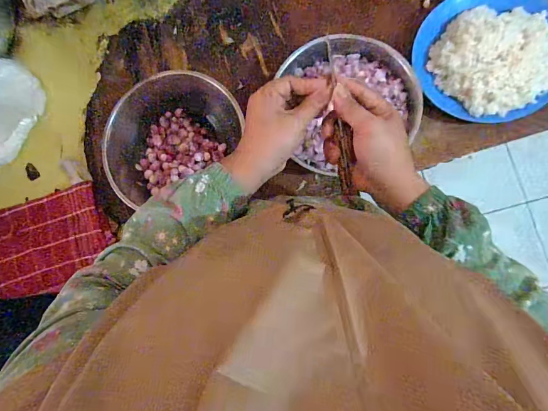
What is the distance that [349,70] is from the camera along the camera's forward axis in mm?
573

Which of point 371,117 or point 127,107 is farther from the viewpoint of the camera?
point 127,107

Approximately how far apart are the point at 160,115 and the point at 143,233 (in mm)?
315

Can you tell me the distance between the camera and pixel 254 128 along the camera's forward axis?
378 mm

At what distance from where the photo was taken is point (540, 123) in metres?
0.597

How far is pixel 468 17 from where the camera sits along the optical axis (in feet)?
1.907

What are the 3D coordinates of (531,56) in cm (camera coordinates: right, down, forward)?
(36.4, -21.4, 55.9)

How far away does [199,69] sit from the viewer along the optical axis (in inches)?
25.67

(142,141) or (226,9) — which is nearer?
(142,141)

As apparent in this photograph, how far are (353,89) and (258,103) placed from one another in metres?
0.102

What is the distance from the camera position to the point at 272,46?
643 millimetres

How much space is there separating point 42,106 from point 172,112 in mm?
290

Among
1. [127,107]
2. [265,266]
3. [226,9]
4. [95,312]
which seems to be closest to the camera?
[95,312]

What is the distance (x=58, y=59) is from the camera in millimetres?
660

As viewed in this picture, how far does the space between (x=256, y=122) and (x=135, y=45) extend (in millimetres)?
442

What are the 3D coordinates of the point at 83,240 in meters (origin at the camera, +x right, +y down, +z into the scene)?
(-0.361, 0.065, 0.625)

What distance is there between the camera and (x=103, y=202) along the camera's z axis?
62.7cm

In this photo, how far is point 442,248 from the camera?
34.8 cm

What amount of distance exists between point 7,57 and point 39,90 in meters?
0.092

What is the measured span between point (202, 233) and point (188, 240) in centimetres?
1.6

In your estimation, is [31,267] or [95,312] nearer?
[95,312]

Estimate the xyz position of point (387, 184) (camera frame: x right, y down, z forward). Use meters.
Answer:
(0.111, -0.022, 0.373)

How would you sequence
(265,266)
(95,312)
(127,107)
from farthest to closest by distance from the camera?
(127,107) → (265,266) → (95,312)
